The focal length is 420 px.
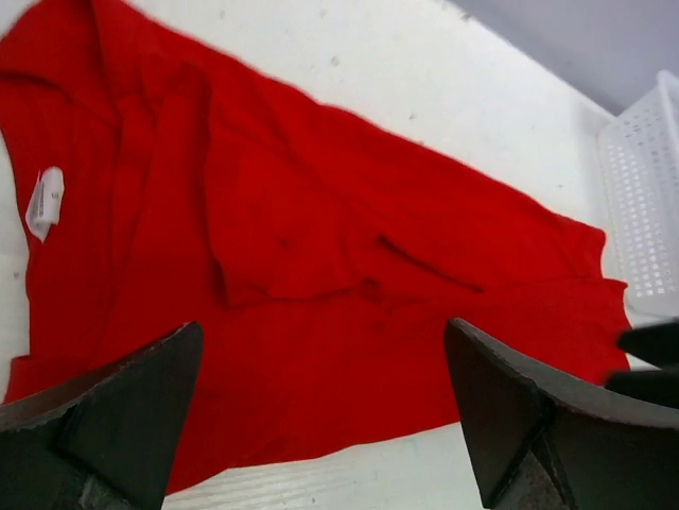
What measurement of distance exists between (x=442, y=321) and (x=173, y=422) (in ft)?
0.859

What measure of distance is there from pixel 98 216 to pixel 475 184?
333mm

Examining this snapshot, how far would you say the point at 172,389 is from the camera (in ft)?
0.393

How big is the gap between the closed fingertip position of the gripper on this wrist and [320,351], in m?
0.129

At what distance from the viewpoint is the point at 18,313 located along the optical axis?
19.5 centimetres

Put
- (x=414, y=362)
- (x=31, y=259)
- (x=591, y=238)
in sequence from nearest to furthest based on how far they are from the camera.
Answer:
(x=31, y=259) → (x=414, y=362) → (x=591, y=238)

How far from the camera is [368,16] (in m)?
0.392

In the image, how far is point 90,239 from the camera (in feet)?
0.703

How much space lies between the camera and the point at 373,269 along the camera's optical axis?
1.035 feet

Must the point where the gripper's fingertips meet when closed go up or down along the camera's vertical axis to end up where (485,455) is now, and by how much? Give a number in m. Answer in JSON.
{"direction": "down", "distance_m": 0.028}

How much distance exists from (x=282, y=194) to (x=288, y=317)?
0.084m

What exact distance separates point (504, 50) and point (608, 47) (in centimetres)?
19.2

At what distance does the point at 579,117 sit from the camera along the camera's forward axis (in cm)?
60.9

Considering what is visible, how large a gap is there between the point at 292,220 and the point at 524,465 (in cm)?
22.1

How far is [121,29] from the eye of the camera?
9.17 inches

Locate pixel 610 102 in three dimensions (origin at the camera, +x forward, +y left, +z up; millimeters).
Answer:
(699, -451, 266)

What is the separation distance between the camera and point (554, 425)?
75 mm

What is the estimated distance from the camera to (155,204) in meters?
0.236

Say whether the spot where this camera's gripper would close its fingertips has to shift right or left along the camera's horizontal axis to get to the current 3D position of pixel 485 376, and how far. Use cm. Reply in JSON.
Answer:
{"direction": "right", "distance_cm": 4.5}

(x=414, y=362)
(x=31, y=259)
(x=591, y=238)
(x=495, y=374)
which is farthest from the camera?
(x=591, y=238)

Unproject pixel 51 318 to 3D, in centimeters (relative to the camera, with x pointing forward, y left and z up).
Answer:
(19.0, 13.7, -2.8)

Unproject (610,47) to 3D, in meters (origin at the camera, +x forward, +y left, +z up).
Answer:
(0.592, -0.383, 0.306)

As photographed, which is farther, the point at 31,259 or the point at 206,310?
the point at 206,310

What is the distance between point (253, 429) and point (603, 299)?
1.443 feet

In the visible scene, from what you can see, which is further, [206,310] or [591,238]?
[591,238]

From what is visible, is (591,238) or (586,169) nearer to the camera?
(591,238)

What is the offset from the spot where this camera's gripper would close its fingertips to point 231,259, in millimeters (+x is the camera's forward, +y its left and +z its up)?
(102, 61, 24)
